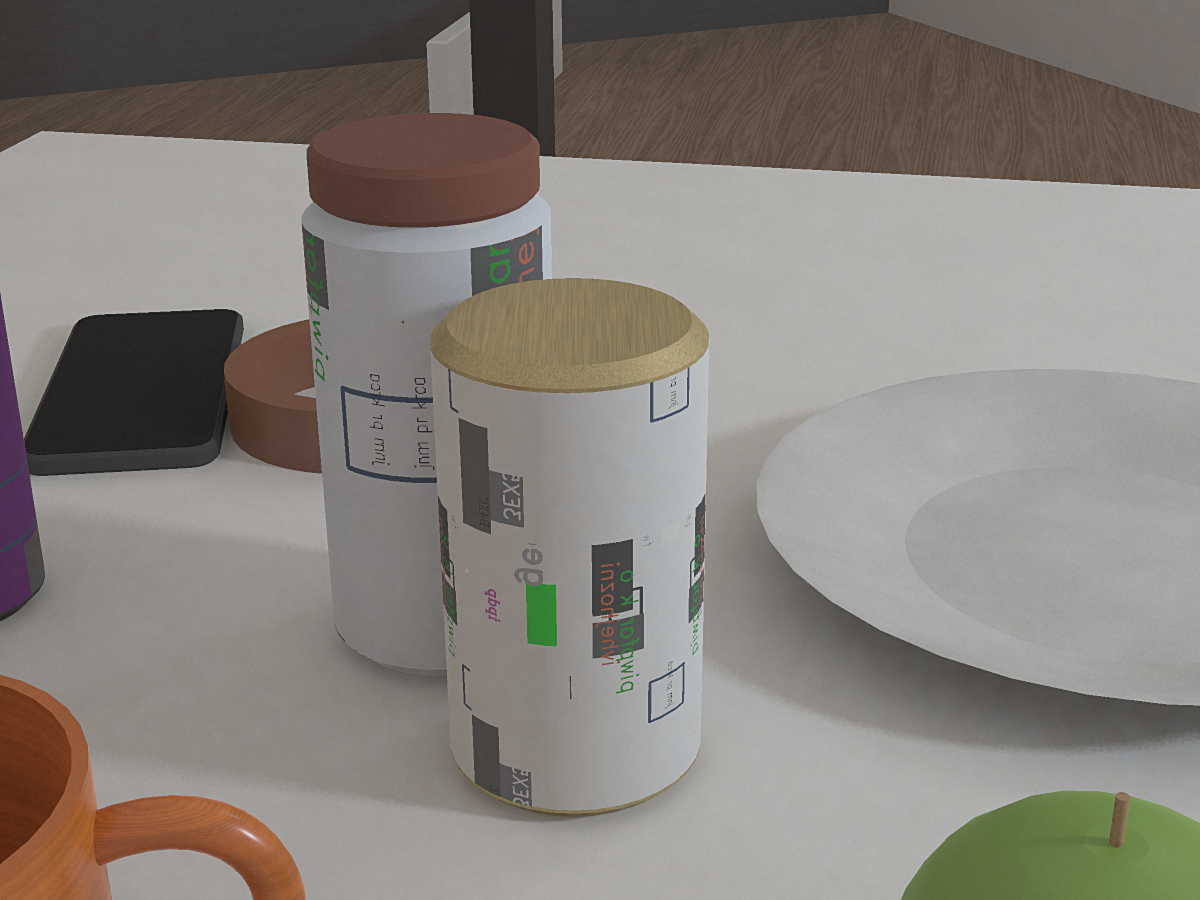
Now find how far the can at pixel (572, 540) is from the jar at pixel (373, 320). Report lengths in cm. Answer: 9 centimeters.
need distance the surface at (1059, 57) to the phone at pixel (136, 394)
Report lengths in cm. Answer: 351 centimeters.
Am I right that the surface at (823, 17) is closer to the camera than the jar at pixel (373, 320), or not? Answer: No.
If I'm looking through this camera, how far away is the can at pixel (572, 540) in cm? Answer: 40 centimeters.
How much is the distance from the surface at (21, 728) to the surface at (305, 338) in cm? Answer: 35 centimeters.
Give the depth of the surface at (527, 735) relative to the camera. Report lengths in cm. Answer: 42 centimeters.
